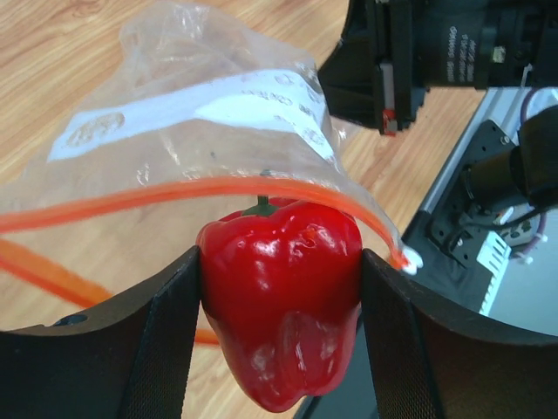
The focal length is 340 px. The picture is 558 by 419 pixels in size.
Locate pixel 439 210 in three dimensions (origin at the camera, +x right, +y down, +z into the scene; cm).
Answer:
(17.2, -0.1, 37.5)

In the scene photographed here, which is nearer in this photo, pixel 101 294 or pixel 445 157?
pixel 101 294

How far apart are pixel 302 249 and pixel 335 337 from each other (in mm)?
41

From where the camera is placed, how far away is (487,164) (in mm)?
370

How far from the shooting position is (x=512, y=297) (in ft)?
1.296

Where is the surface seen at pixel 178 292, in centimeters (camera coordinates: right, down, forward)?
(-3.2, 2.4, 10.3)

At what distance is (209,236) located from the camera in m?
0.129

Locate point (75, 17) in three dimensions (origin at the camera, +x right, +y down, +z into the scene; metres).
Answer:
(-0.176, -0.164, 0.283)

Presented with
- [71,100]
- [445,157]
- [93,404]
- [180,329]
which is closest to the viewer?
[93,404]

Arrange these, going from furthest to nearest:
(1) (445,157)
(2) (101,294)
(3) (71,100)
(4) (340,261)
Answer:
(1) (445,157), (3) (71,100), (2) (101,294), (4) (340,261)

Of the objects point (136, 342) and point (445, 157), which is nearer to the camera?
point (136, 342)

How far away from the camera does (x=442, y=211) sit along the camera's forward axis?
376 millimetres

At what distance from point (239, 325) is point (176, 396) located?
31 mm

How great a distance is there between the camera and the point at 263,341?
0.415 feet

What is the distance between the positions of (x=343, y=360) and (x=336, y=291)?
0.111 feet

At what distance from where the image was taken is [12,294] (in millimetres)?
229

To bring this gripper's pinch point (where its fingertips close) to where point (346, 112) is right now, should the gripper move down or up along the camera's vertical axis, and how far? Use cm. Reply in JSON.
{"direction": "up", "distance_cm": 9.5}

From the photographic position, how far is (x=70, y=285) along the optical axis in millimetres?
240

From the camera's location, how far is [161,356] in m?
0.089

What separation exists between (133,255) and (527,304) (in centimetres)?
43.8

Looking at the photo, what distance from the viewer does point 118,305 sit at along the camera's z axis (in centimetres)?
8.3

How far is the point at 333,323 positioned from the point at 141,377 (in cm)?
7.7

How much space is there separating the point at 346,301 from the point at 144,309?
0.258 feet

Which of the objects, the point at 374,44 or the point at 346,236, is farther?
the point at 374,44

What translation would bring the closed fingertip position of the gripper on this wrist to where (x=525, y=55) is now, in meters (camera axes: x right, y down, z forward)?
(0.118, -0.096, 0.014)

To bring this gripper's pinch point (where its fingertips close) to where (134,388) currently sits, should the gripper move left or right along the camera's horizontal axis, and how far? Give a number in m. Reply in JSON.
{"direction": "left", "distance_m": 0.032}

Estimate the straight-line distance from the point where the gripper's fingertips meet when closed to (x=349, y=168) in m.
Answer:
0.224
